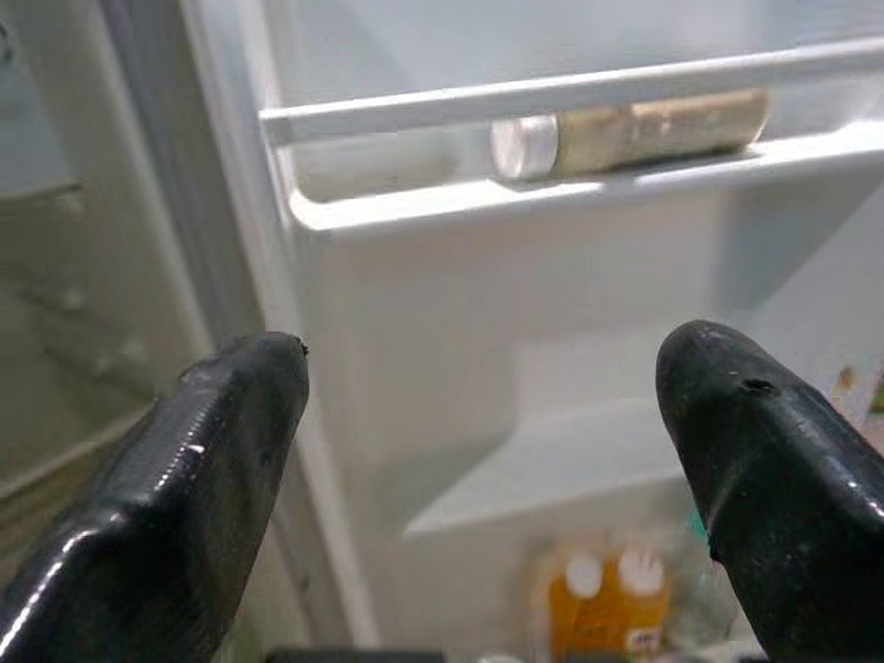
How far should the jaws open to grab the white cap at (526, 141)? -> It's about 3.0cm across.
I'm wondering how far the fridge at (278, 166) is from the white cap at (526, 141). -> 10.5cm or so.
